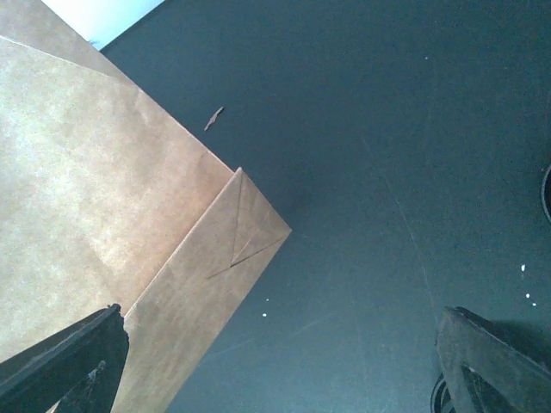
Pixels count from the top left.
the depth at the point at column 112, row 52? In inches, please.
24.1 in

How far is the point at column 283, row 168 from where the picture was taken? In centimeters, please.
38.2 cm

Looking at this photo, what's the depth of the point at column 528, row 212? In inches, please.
10.1 in

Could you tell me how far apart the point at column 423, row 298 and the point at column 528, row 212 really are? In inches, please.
4.1 in

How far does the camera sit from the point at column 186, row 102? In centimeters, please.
48.5 cm

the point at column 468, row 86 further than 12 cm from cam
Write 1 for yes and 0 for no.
1

